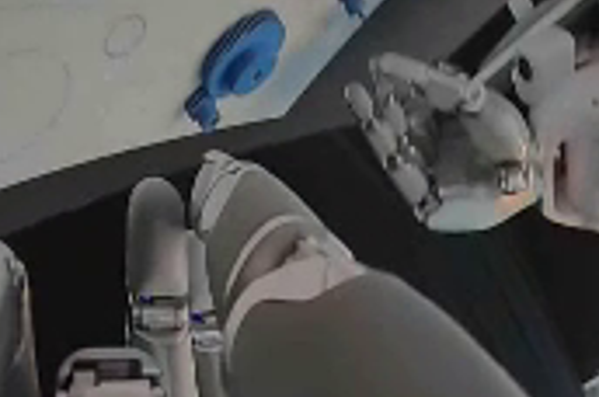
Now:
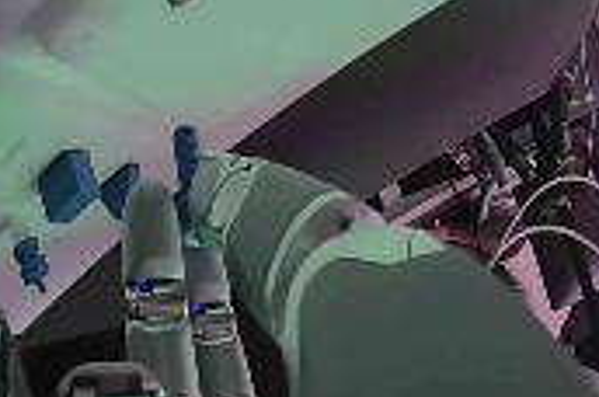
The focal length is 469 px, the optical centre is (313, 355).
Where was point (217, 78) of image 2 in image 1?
out of view
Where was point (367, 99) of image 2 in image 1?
out of view
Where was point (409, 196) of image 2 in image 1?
[539, 4]
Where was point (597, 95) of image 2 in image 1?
out of view
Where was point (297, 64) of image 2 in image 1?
out of view
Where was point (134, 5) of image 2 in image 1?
out of view
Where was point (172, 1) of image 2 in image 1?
out of view
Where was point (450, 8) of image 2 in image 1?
out of view
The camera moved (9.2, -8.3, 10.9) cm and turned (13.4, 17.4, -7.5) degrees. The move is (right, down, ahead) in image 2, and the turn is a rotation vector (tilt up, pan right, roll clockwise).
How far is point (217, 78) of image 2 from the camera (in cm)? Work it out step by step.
In image 1: out of view, so can't triangulate
Estimated depth ~ 18.9 cm
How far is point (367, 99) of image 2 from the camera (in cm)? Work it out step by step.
In image 1: out of view, so can't triangulate
Estimated depth ~ 32.0 cm
